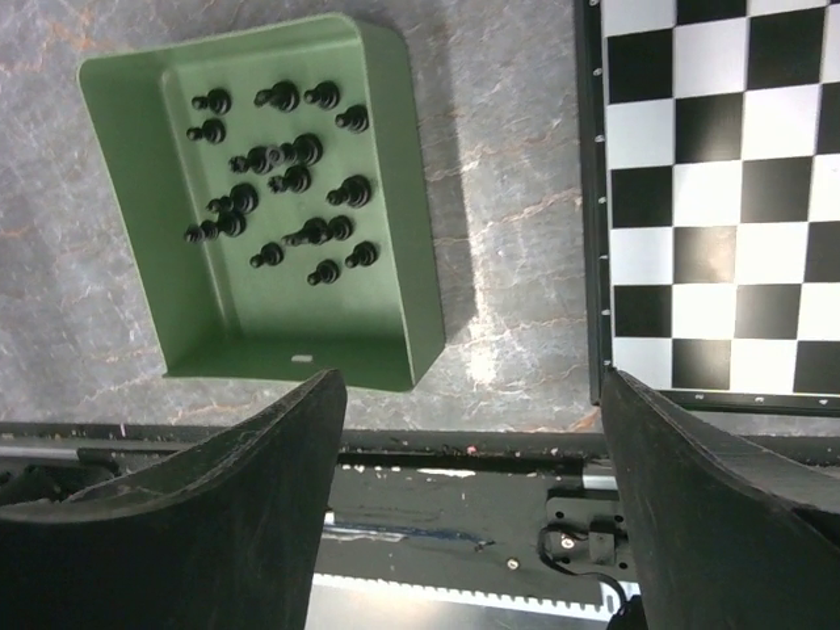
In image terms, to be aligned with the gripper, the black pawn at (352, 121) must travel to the right.
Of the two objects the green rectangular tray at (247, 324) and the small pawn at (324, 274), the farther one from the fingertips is the green rectangular tray.
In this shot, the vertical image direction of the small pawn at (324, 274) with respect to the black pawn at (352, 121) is down.
